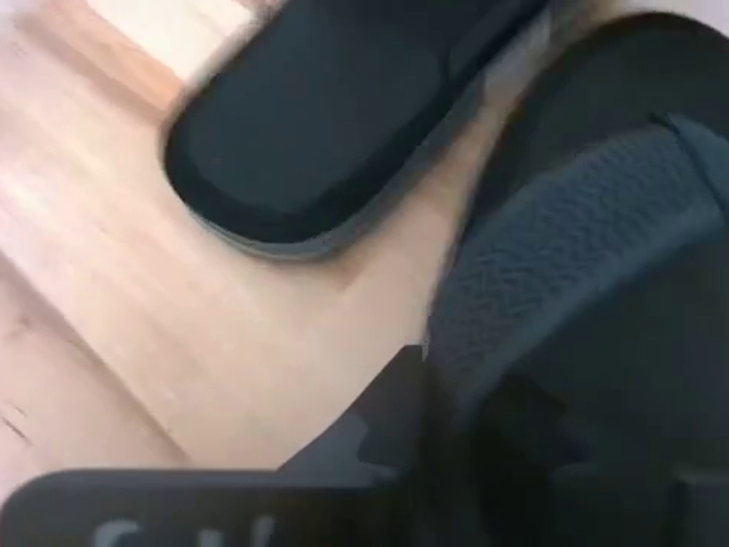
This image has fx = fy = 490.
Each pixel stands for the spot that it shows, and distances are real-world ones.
As the crow flies, the point at x=327, y=222 to the point at x=64, y=395 is 10 cm.
The vector from the point at x=111, y=450 to the point at x=342, y=359 has a length of 7 cm.
The camera sees the point at x=342, y=359 at a depth of 15 cm.
Between the point at x=64, y=395 and the point at x=702, y=301, the one closer to the camera is the point at x=702, y=301.
The estimated depth of the point at x=706, y=41 from the camera is 15 cm.
The estimated depth of the point at x=327, y=222 from the camera is 15 cm.
Measured from the camera, the point at x=193, y=125 is 17 cm away.
The depth of the point at x=111, y=450 is 15 cm.
